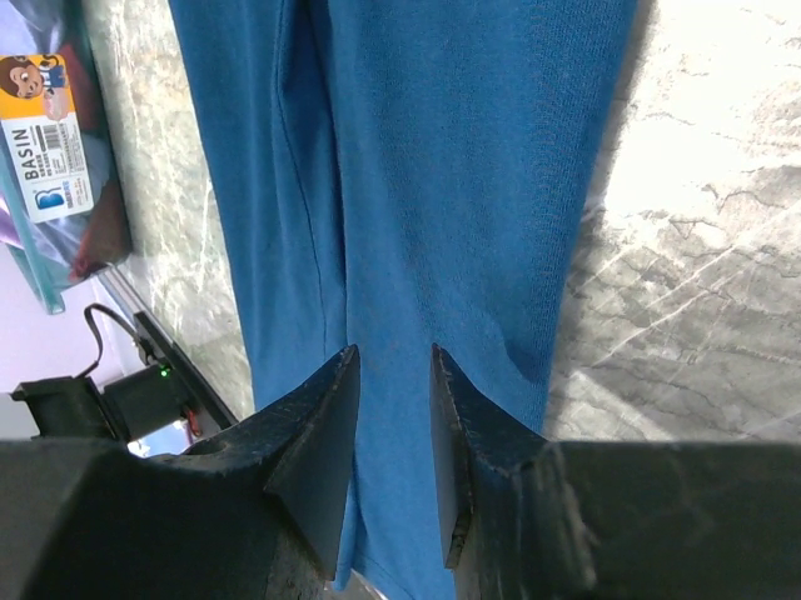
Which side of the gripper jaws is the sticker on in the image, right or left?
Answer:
left
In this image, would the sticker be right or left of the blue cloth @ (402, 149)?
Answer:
left
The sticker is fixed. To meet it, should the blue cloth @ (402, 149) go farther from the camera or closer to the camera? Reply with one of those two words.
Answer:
farther
